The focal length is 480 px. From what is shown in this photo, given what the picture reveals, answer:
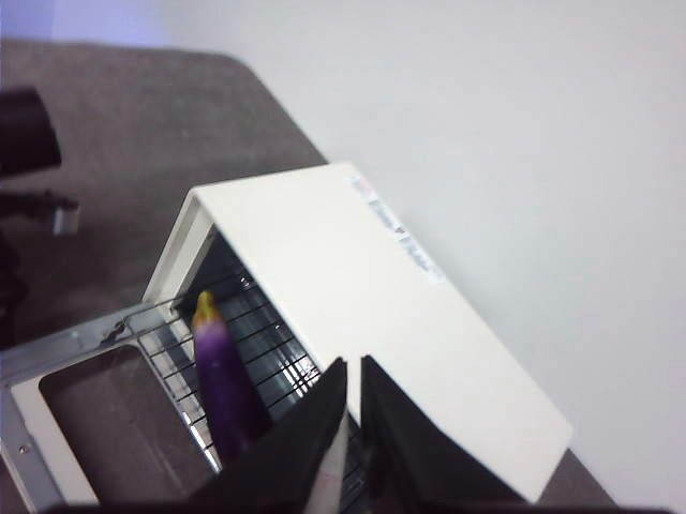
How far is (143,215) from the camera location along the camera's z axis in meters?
0.61

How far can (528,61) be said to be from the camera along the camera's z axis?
2.086 ft

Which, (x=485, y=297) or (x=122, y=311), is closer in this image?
(x=122, y=311)

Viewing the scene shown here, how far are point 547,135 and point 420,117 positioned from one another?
0.20 m

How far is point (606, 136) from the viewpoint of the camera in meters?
0.60

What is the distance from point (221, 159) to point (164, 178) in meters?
0.11

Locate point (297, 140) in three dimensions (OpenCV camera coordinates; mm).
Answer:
(-101, -215, 901)

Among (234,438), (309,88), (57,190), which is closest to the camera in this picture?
(234,438)

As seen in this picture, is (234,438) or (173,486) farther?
(173,486)

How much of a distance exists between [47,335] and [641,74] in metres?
0.69

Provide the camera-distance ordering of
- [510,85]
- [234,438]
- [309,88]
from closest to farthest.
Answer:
[234,438] → [510,85] → [309,88]

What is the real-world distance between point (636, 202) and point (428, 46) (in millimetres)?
360

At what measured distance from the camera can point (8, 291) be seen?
0.41m

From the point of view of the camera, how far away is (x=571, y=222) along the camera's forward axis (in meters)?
0.66

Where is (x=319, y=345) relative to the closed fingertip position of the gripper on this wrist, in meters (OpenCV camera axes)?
(-0.025, 0.039, 0.243)

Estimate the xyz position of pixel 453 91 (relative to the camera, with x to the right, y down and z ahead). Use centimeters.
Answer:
(15.0, -24.1, 71.1)

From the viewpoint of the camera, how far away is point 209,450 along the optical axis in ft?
1.54

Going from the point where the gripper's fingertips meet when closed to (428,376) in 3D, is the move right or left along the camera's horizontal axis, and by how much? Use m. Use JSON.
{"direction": "right", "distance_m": 0.063}

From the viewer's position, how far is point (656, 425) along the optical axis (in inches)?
26.18

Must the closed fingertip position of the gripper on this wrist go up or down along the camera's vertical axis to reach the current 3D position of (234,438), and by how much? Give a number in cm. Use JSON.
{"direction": "down", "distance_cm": 12.3}

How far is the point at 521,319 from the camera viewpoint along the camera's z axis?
74.4 cm

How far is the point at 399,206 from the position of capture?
0.83 m

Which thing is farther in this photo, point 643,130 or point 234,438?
point 643,130

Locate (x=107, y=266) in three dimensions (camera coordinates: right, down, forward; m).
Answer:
(-0.271, 0.012, 0.540)

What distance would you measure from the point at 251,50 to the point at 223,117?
0.21 meters

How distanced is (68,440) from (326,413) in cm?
42.7

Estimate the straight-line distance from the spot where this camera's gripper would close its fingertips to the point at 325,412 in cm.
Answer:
3.4
